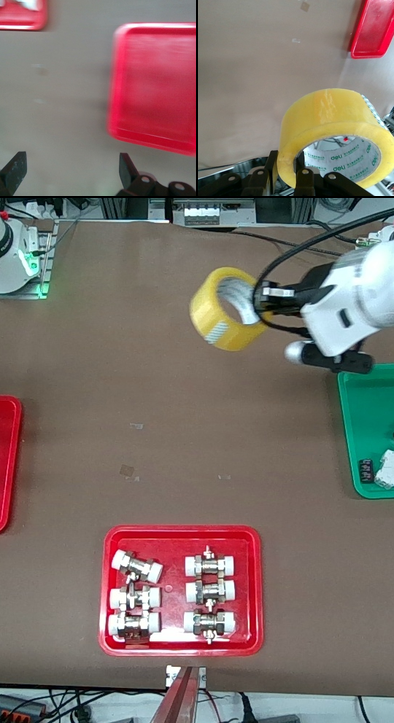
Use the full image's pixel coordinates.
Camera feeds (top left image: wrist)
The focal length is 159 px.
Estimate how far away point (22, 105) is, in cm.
63.8
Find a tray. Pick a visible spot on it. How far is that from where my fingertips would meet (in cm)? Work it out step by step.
Where the fingertips would meet: at (74, 156), depth ≈ 16.4 cm
Tray: at (117, 118), depth ≈ 49.3 cm
Ahead = object depth − fingertip depth = 49.3 − 16.4 = 32.9 cm
Right of the fingertips ≈ 11.1 cm
Down from the fingertips ≈ 0.3 cm
Straight-line distance = √(ahead² + right² + down²) = √(32.9² + 11.1² + 0.3²) = 34.7 cm
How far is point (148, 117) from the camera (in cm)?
46.8
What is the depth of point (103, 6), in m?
0.421
